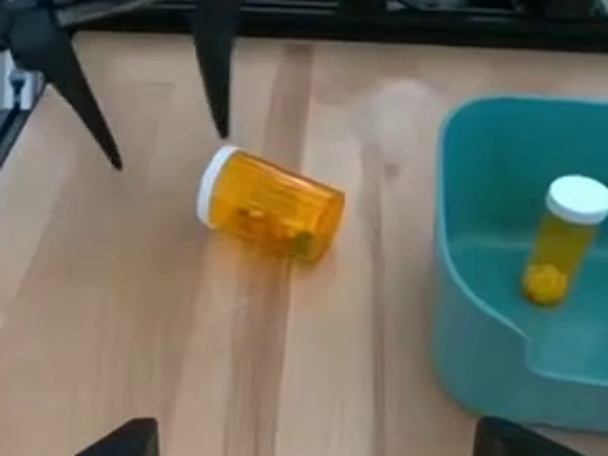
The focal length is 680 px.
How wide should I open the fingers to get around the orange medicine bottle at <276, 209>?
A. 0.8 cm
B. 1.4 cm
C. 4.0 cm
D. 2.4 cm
C. 4.0 cm
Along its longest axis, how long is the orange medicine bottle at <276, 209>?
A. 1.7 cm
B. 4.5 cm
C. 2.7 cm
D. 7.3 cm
D. 7.3 cm
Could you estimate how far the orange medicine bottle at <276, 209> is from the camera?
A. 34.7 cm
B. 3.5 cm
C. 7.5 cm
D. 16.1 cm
A. 34.7 cm
